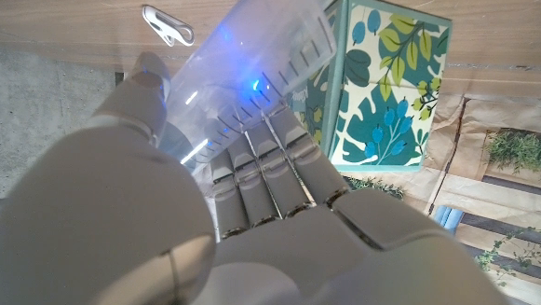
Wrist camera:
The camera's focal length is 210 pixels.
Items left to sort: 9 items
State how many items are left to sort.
9 items
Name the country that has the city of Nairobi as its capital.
Nairobi is the capital of Kenya.
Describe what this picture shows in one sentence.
A pale robotic hand holds a clear piece of plastic with measuring marks near a box or book with a leafy pattern, with a wooden surface and some greenery around it.
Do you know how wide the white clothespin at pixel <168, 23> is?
roughly 2.5 centimetres
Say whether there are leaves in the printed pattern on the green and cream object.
Yes, there are leaves.
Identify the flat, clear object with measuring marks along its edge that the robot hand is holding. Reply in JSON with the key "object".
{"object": "transparent ruler"}
